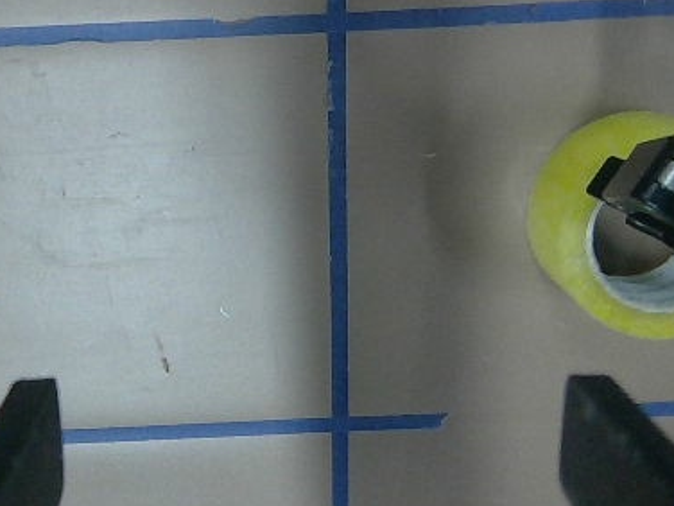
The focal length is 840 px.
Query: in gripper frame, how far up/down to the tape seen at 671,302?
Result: Down: 2.8 in
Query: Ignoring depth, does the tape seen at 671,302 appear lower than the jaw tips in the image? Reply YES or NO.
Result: NO
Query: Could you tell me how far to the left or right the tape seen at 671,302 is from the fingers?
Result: Right: 7.8 in
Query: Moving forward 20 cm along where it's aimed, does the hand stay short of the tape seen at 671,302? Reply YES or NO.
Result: YES
